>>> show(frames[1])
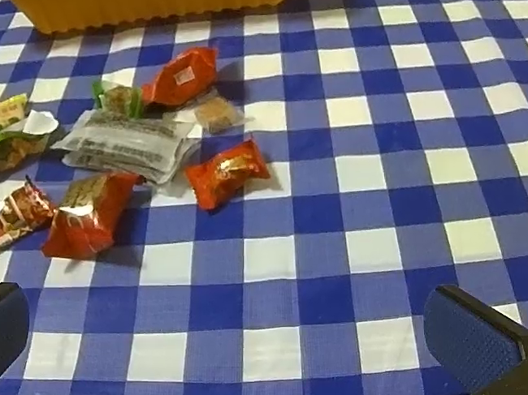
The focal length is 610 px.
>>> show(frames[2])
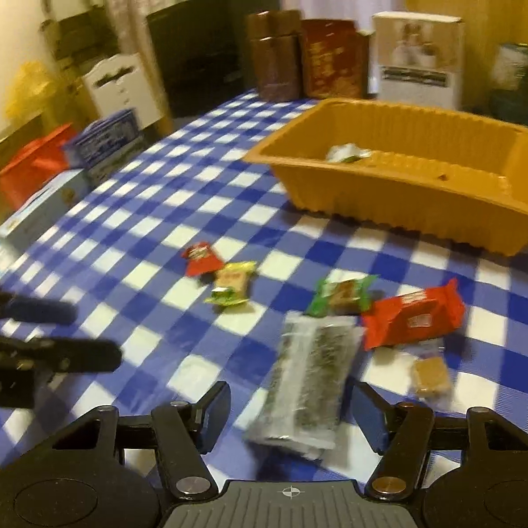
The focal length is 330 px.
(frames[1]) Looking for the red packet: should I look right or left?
left
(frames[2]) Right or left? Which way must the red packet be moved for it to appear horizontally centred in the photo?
left
